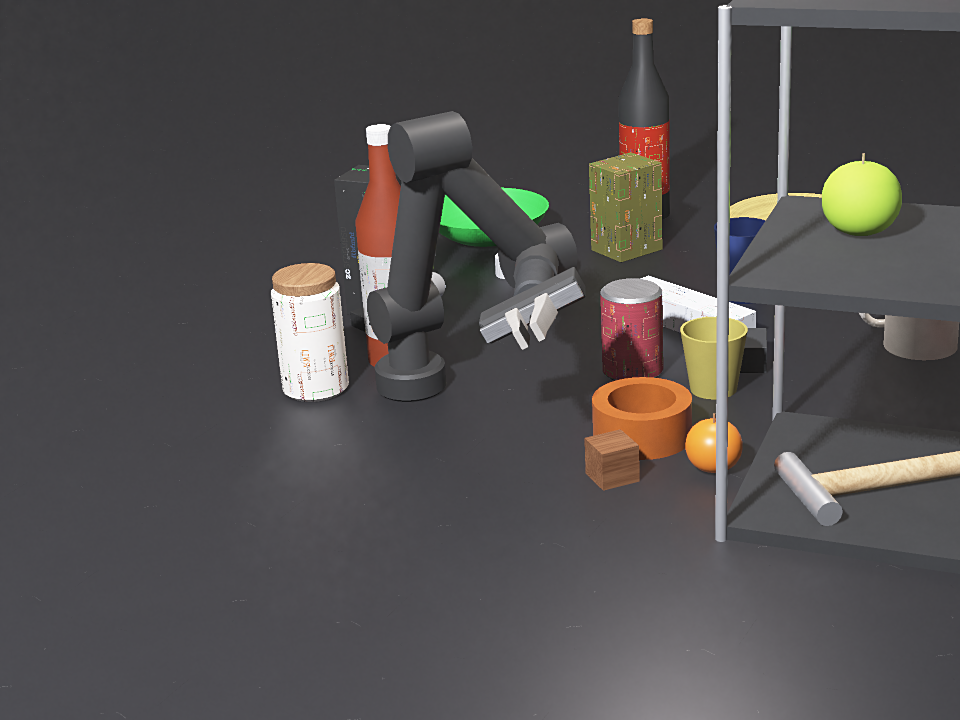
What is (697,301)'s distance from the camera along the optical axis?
6.645 ft

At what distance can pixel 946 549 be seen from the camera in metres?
1.50

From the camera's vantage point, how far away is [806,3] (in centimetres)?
134.9

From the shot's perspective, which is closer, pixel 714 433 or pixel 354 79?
pixel 714 433

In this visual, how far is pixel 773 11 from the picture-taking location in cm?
134.1

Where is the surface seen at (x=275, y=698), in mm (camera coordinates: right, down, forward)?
(-177, 293, 1371)

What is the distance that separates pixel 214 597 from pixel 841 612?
23.23 inches

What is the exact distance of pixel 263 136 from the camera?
117.63 inches

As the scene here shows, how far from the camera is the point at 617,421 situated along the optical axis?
1721 millimetres

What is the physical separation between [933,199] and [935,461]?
3.094 ft

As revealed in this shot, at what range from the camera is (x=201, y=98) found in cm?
327.5

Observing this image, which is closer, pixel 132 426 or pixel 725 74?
pixel 725 74

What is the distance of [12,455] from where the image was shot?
1826 millimetres

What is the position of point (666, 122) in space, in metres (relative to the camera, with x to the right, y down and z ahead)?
(0.281, -0.357, 2.385)

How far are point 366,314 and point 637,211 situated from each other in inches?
19.46

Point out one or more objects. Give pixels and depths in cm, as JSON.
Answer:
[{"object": "hammer", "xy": [858, 480], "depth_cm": 159.3}, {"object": "jar", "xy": [309, 332], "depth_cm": 186.9}]

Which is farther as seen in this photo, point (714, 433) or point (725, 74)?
point (714, 433)

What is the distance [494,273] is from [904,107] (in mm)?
1061
